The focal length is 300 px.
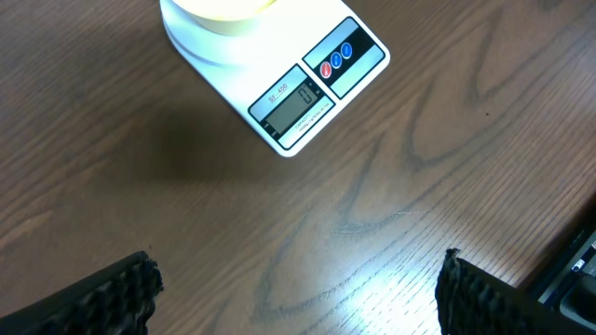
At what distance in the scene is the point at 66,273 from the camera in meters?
0.285

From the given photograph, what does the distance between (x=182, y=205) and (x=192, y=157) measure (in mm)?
47

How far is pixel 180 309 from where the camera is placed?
0.927 feet

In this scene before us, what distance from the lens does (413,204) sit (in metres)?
0.299

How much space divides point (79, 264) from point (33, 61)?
0.214 metres

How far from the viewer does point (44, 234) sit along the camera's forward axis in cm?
28.8

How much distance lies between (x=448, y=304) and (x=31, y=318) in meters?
0.107

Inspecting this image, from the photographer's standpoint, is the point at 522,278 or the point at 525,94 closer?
the point at 522,278

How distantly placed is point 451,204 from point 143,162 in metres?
0.308

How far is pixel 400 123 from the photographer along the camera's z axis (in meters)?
0.308

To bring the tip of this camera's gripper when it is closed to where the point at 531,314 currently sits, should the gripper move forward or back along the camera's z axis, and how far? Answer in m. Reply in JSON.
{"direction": "back", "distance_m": 0.032}

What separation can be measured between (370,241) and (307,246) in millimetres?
61

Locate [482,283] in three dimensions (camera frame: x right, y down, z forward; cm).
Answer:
(4.8, 3.1, 7.9)

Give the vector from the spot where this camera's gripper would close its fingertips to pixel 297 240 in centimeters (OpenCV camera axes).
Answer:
(-0.2, 3.7, 19.7)

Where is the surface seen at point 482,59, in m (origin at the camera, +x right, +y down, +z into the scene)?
(0.193, -0.115, 0.319)

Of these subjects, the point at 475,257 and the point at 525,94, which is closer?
the point at 475,257

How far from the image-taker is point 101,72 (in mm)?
309

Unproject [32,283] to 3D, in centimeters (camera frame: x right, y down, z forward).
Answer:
(-25.4, 10.9, 28.3)

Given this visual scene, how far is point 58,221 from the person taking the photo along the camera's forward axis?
29.0cm

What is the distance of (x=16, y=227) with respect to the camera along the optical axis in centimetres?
28.9

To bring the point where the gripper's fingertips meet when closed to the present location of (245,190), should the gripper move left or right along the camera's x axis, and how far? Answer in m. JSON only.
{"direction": "left", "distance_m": 0.054}

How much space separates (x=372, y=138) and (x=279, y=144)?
95mm

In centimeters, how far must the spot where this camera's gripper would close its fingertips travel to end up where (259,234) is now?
20.3

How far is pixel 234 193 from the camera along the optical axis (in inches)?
11.68
